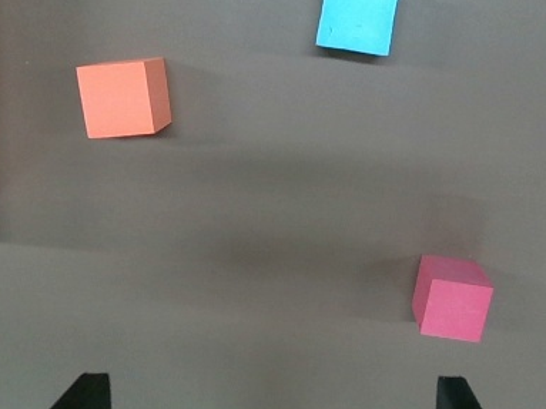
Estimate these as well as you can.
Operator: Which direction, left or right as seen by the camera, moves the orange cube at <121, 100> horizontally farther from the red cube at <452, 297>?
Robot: Left
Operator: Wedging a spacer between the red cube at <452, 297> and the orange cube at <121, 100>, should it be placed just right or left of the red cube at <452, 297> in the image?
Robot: Left
